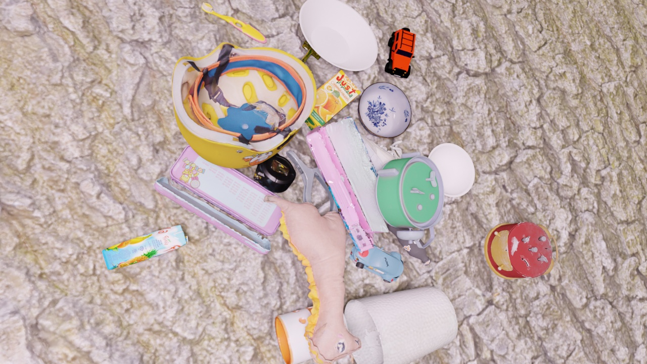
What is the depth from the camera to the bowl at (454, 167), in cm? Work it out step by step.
Edge pixels: (443, 143), (464, 194)
Real span parallel to the image plane: about 11.3 cm
Apparent span = sqrt((464 - 443)^2 + (194 - 143)^2) = 55 px
Focal length: about 460 px
Distance = focal length * real span / apparent span = 460 * 11.3 / 55 = 94.5 cm
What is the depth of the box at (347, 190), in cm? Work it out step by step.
Edge pixels: (316, 128), (371, 249)
Real span parallel to the image plane: about 23.4 cm
Apparent span = sqrt((371 - 316)^2 + (249 - 128)^2) = 133 px
Distance = focal length * real span / apparent span = 460 * 23.4 / 133 = 80.9 cm
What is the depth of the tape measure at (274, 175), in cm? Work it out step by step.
Edge pixels: (258, 164), (289, 187)
Real span parallel to the image plane: about 6.8 cm
Apparent span = sqrt((289 - 258)^2 + (187 - 164)^2) = 39 px
Distance = focal length * real span / apparent span = 460 * 6.8 / 39 = 80.2 cm
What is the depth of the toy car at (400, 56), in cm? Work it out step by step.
Edge pixels: (405, 27), (398, 76)
Real span parallel to the image plane: about 10.2 cm
Apparent span = sqrt((405 - 398)^2 + (76 - 27)^2) = 49 px
Distance = focal length * real span / apparent span = 460 * 10.2 / 49 = 95.8 cm
